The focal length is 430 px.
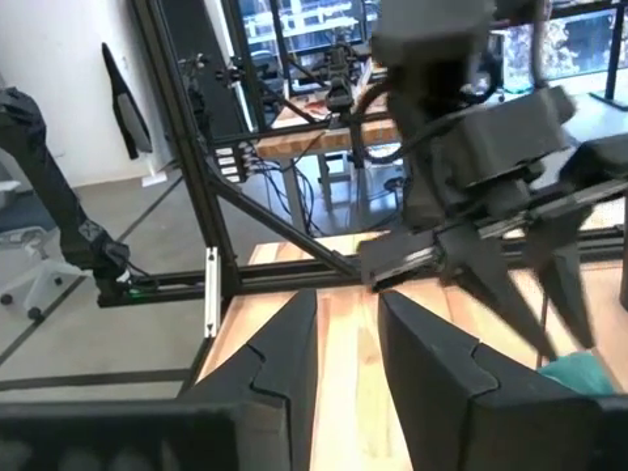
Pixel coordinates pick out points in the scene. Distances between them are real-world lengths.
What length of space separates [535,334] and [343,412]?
343mm

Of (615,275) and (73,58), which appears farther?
(73,58)

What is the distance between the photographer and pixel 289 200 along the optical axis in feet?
6.515

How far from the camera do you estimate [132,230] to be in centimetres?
352.1

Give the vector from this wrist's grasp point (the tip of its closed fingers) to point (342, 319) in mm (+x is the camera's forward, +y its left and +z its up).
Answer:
(575, -34, -116)

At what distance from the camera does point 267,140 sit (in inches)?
72.20

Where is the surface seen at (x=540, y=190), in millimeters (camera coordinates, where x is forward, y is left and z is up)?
(256, -137, 27)

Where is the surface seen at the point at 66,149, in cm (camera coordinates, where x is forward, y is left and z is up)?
(459.8, 267.6, 92.5)

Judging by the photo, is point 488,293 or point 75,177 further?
point 75,177

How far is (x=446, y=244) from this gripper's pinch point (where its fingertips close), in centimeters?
15.4

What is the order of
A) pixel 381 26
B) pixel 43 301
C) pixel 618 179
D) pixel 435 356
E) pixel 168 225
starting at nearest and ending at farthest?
pixel 435 356 < pixel 381 26 < pixel 618 179 < pixel 43 301 < pixel 168 225

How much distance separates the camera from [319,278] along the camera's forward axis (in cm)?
77.6

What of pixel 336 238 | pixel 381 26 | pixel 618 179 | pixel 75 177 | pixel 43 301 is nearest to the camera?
pixel 381 26

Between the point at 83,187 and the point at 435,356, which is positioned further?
the point at 83,187

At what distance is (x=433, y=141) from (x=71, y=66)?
4.925 meters

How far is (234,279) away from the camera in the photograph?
2.604ft

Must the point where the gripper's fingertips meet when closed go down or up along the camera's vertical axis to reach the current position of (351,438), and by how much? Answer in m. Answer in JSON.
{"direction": "down", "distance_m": 0.217}

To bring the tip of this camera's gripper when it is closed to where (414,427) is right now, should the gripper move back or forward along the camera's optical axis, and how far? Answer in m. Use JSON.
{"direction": "back", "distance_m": 0.026}

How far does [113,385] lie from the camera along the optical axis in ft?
6.261

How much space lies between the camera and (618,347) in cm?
35.4

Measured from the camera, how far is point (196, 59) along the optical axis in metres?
1.850

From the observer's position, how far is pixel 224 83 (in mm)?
2429

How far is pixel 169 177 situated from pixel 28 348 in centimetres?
269.3

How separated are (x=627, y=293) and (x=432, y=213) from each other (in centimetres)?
24.9

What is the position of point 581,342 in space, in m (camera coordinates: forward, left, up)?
(0.236, -0.149, -0.060)

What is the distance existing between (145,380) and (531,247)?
77.29 inches

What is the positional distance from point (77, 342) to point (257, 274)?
6.198ft
